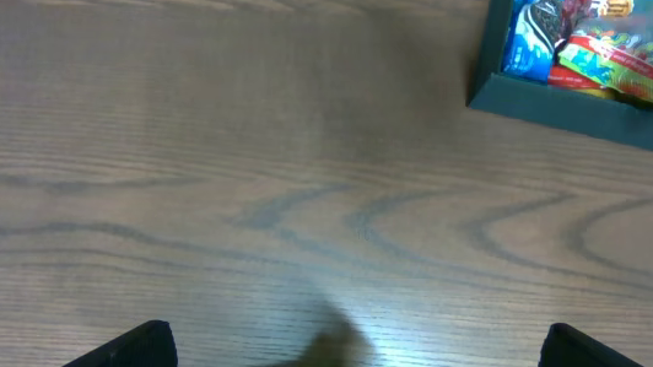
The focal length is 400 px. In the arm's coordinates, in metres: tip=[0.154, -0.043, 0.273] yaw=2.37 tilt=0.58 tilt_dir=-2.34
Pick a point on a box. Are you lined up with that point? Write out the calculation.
Box: pixel (603, 118)
Spot straight below the gripper: (352, 277)
Gap right in the image ≈ 0.221 m
Gap up in the image ≈ 0.143 m
Image right, in the arm's axes = (cos(yaw), sin(yaw)) = (cos(2.37), sin(2.37)) = (-0.717, 0.697)
Image up, in the arm's axes = (-sin(yaw), cos(yaw)) = (-0.697, -0.717)
Move = gap right * image right + gap up * image up = 0.221 * (-0.717, 0.697) + 0.143 * (-0.697, -0.717) = (-0.258, 0.052) m
Goal = tip + move = (0.154, -0.043) + (-0.258, 0.052) = (-0.104, 0.009) m
Distance to move = sqrt((-0.258)^2 + 0.052^2) = 0.263 m
Lined up (within 0.02 m)? 0.263 >= 0.02, so no
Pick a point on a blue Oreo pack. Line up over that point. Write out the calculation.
Blue Oreo pack: pixel (535, 26)
Spot straight below the gripper: (352, 277)
Gap right in the image ≈ 0.144 m
Gap up in the image ≈ 0.202 m
Image right, in the arm's axes = (cos(yaw), sin(yaw)) = (cos(2.37), sin(2.37)) = (-0.717, 0.697)
Image up, in the arm's axes = (-sin(yaw), cos(yaw)) = (-0.697, -0.717)
Move = gap right * image right + gap up * image up = 0.144 * (-0.717, 0.697) + 0.202 * (-0.697, -0.717) = (-0.244, -0.044) m
Goal = tip + move = (0.154, -0.043) + (-0.244, -0.044) = (-0.090, -0.087) m
Distance to move = sqrt((-0.244)^2 + (-0.044)^2) = 0.248 m
Lined up already (within 0.02 m)? 0.248 >= 0.02, so no
